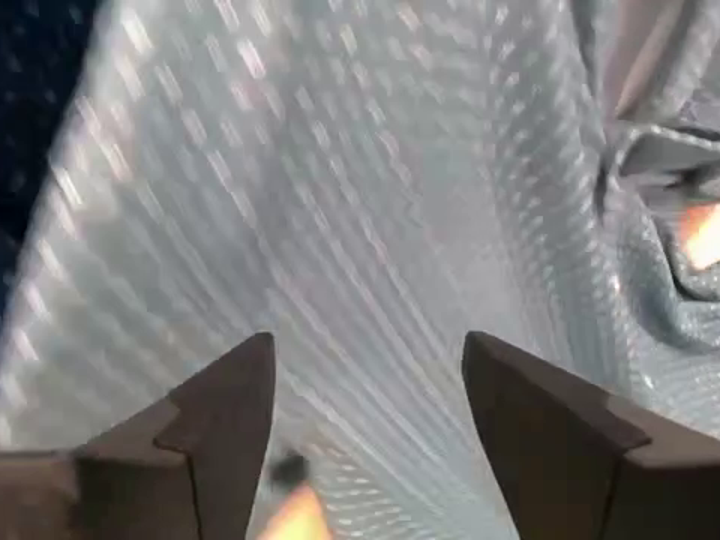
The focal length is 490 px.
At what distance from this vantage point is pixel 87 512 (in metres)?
0.035

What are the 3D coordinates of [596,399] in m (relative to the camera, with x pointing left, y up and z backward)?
(-0.035, -0.019, -0.074)

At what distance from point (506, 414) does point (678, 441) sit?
0.094 feet

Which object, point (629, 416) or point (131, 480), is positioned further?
point (629, 416)

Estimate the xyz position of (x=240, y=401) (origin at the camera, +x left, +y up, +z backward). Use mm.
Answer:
(19, -21, -75)

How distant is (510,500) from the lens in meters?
0.087

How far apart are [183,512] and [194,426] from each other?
11 millimetres

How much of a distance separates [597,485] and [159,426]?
0.058 metres

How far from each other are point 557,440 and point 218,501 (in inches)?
1.95

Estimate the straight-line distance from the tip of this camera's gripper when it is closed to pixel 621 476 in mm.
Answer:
57

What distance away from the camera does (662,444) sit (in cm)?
6.2

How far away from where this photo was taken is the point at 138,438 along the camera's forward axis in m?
0.059

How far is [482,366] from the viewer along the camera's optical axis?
0.096 metres

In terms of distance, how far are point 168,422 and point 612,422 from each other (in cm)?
6.0

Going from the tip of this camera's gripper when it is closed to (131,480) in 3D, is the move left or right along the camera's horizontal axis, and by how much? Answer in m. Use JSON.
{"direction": "left", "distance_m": 0.024}

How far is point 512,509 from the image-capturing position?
0.087 meters

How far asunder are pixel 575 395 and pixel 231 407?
52 millimetres

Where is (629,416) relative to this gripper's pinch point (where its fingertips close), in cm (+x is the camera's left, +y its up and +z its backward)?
(-3.4, 0.0, 4.0)

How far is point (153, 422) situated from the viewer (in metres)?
0.063

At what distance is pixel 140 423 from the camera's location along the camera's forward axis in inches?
2.47

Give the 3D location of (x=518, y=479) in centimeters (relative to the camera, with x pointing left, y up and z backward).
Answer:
(-2.7, -3.6, -8.4)

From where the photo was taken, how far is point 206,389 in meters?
0.073
